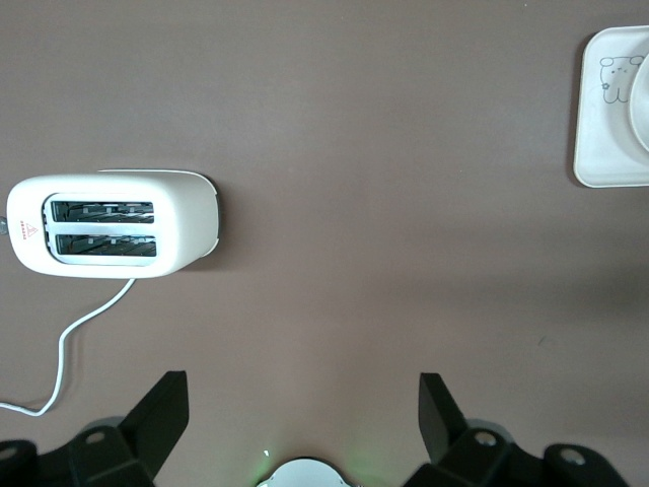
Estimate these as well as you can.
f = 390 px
- am i right that the spot at <293, 419> is further from camera than the spot at <578, 91>
- yes
- Depth of the spot at <210, 80> minus depth of the spot at <162, 405>?
- 0.463 m
- How far does the spot at <90, 244> lie from the point of view of this shot?
- 0.525 m
- Say how far the spot at <57, 93> is from the spot at <578, 91>.
- 0.789 m
- distance from camera to the spot at <89, 290>?
- 0.668 m
- How much distance separates the camera from the spot at <57, 93>?
- 0.606 m
